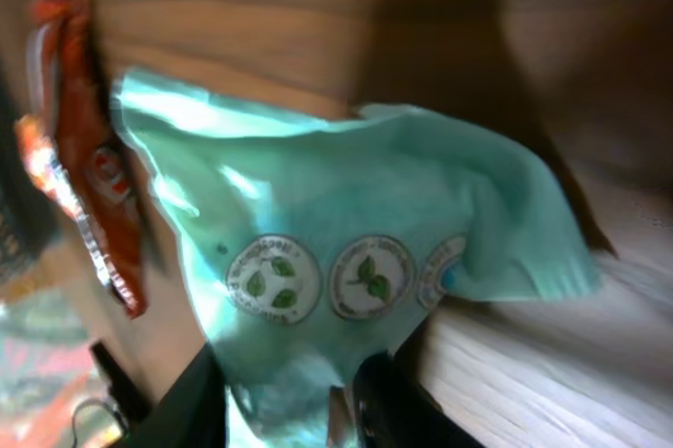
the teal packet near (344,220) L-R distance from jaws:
Right 0.012 m.
